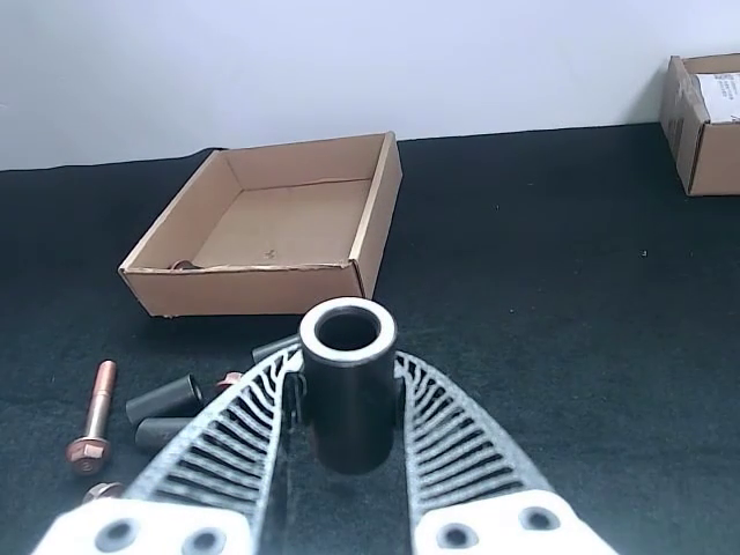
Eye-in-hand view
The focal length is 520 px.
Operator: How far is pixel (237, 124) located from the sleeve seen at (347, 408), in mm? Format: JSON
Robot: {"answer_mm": 438}
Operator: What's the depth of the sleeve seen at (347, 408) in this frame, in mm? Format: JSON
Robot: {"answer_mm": 109}
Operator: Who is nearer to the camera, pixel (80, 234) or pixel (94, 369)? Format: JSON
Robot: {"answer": "pixel (94, 369)"}
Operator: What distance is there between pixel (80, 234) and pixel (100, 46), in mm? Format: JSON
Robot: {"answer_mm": 173}
